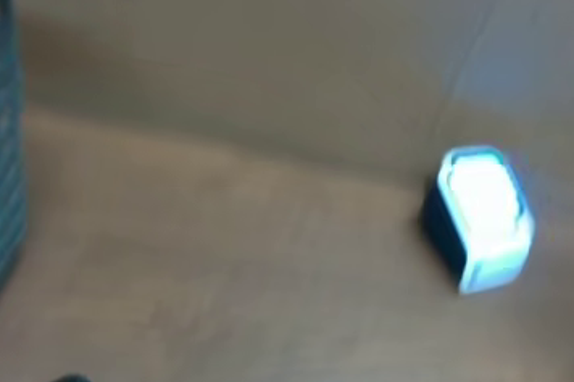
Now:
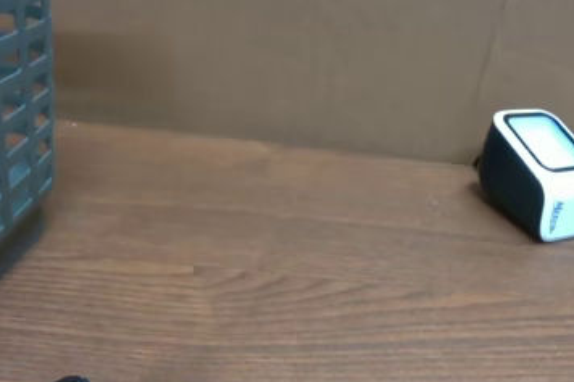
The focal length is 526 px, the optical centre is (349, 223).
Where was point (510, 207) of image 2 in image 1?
[442, 250]
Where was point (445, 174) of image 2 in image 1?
[394, 200]
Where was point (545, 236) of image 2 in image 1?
[464, 290]
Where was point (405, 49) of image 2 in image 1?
[369, 85]
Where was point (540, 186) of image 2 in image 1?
[465, 248]
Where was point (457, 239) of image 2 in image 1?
[386, 287]
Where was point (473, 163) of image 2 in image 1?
[421, 188]
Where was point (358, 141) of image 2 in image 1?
[317, 157]
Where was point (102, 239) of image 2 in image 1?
[68, 278]
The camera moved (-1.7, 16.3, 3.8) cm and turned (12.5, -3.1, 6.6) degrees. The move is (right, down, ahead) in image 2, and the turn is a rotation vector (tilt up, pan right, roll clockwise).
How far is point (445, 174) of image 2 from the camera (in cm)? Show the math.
In image 1: (394, 200)
Lens distortion: small
Corrected for the turn = (394, 200) rotated by (-12.5, 3.1, -6.6) degrees = (427, 309)
Parallax in y = 309 - 174 = 135 px
Pixels from centre = 309 - 223 = 86 px
Depth = (focal length * move down - pixels from centre * move ahead) / parallax = (526 * 16.3 - 86 * 3.8) / 135 = (8573.8 - 326.8) / 135 = 8247 / 135 = 61.1 cm
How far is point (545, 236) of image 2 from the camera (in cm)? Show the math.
In image 1: (464, 290)
Lens distortion: small
Corrected for the turn = (464, 290) rotated by (-12.5, 3.1, -6.6) degrees = (515, 397)
Parallax in y = 397 - 236 = 161 px
Pixels from centre = 397 - 223 = 174 px
Depth = (focal length * move down - pixels from centre * move ahead) / parallax = (526 * 16.3 - 174 * 3.8) / 161 = (8573.8 - 661.2) / 161 = 7912.6 / 161 = 49.1 cm
